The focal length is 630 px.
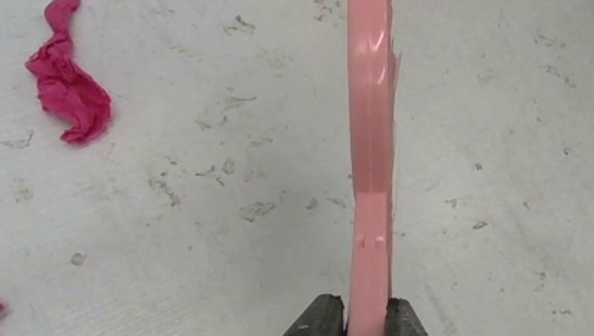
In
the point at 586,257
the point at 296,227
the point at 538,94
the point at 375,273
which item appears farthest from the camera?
the point at 538,94

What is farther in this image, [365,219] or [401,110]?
[401,110]

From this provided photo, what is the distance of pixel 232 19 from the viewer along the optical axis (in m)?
0.440

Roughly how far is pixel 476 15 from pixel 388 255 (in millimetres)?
392

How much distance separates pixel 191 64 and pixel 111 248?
0.131 meters

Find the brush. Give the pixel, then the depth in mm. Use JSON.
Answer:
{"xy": [368, 144], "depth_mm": 146}

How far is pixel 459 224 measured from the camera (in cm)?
40.3

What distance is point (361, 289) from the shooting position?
0.133 metres

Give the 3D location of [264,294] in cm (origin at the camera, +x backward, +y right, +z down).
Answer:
(-35.9, -1.8, 7.3)

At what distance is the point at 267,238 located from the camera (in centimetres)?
37.4

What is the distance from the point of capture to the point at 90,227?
36.0cm

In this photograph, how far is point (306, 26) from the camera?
44.9 cm

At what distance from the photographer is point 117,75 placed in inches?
15.93

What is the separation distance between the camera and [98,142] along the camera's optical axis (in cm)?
38.3

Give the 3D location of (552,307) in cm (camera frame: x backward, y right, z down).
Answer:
(-38.7, 16.9, 9.2)

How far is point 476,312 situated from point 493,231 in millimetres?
59

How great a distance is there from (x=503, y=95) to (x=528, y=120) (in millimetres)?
26

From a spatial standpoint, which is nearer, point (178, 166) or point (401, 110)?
point (178, 166)
